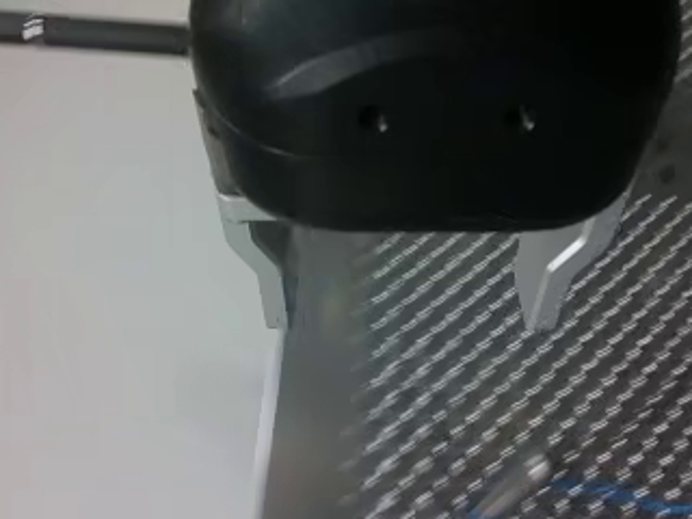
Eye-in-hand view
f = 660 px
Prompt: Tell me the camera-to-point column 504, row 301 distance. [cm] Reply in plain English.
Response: Its depth is about 45.0 cm.

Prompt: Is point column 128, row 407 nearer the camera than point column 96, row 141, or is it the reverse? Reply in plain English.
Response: Point column 128, row 407 is in front.

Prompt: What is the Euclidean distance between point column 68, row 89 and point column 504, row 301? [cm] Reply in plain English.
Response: Roughly 40.4 cm.

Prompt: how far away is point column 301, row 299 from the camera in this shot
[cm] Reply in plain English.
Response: 44.1 cm or so.

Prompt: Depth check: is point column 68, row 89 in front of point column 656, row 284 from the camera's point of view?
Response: no

